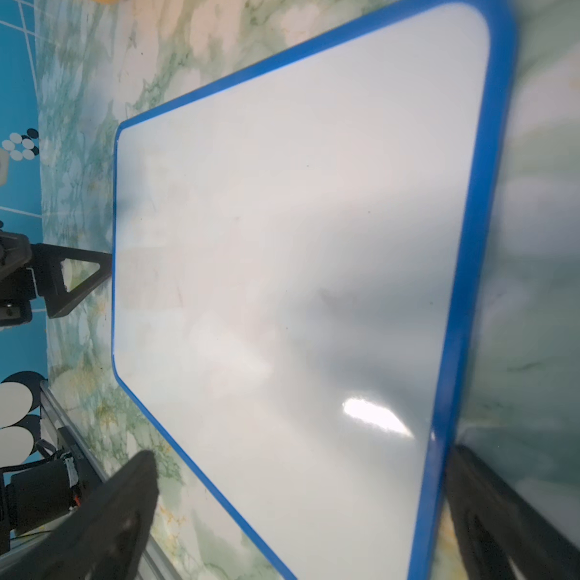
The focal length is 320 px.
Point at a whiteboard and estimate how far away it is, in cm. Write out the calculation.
Location: (305, 184)
Edge pixels: (248, 535), (324, 34)
Apparent size = √((324 - 248)² + (535 - 34)²) = 507 px
Real size ≈ 21.4 cm
Distance = focal length · real size / apparent size = 320 · 21.4 / 507 = 13.5 cm
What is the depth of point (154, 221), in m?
0.225
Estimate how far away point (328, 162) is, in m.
0.122
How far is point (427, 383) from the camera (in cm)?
10.0
